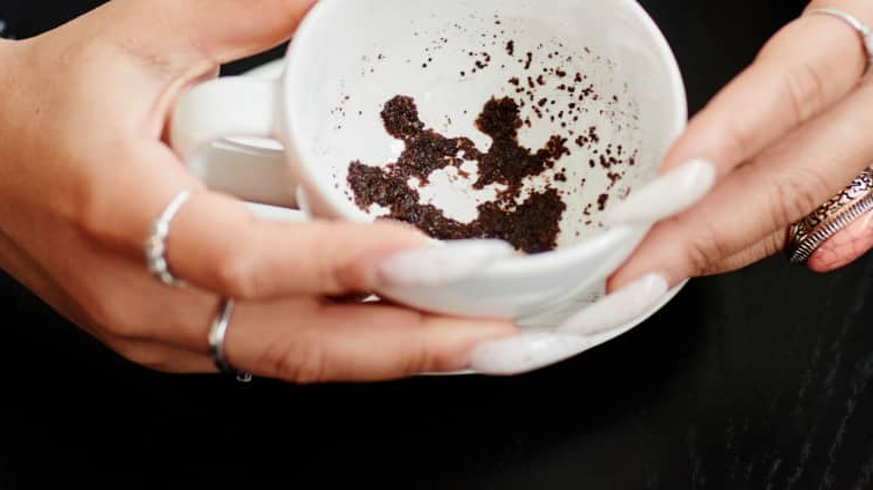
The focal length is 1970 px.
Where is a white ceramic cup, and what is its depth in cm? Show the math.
Location: (452, 78)
Opposite edges: (178, 104), (685, 104)
Size in the image = 685 − 178 = 507 px
Actual size ≈ 11.1 cm
Distance = focal length × actual size / size in the image = 1970 × 11.1 / 507 = 43.1 cm
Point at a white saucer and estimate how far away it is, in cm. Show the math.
Location: (527, 323)
Opposite edges: (239, 141), (623, 333)
Size in the image = √((623 − 239)² + (333 − 141)²) = 429 px
Actual size ≈ 9.2 cm
Distance = focal length × actual size / size in the image = 1970 × 9.2 / 429 = 42.2 cm
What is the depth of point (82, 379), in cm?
45.3
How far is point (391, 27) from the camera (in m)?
0.44
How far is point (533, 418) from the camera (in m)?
0.44
